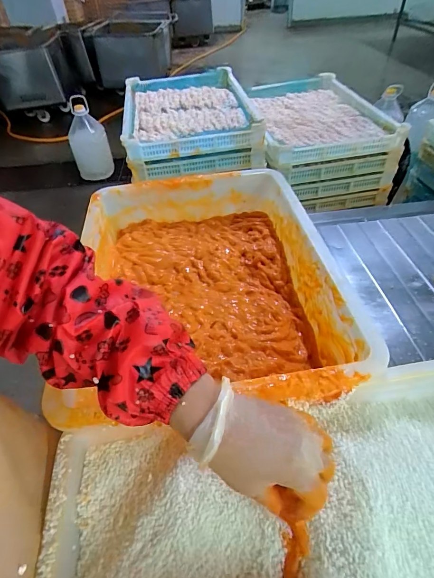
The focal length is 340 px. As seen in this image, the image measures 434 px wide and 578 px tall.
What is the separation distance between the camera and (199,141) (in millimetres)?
916

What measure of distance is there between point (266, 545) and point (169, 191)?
0.61m

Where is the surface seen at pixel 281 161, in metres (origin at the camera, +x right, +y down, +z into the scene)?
(0.183, -0.362, 0.979)

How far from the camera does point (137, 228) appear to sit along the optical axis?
2.361 feet

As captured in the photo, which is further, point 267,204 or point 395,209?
point 395,209

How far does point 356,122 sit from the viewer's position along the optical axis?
1.13 m

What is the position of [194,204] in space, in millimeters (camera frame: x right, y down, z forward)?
(-48, -181, 736)

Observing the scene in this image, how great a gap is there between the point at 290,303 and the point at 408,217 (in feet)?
1.50

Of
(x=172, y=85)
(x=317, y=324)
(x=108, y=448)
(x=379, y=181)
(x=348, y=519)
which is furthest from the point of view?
(x=172, y=85)

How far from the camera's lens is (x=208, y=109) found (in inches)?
44.27

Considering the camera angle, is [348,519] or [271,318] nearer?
[348,519]

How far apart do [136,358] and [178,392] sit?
0.140ft

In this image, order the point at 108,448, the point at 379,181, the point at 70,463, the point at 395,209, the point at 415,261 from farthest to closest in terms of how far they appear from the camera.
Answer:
the point at 379,181 > the point at 395,209 > the point at 415,261 > the point at 108,448 > the point at 70,463

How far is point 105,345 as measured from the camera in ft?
0.87

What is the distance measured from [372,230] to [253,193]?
297 millimetres

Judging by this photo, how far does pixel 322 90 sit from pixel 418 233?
0.90 m

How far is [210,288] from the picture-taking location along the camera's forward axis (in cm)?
61.0

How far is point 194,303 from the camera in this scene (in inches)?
22.73

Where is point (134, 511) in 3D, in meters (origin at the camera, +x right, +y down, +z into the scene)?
(-0.080, 0.216, 0.335)

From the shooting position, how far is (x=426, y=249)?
2.442ft

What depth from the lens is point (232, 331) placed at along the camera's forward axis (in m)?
0.53

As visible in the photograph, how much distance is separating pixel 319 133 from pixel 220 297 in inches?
30.59

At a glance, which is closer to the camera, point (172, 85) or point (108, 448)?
point (108, 448)
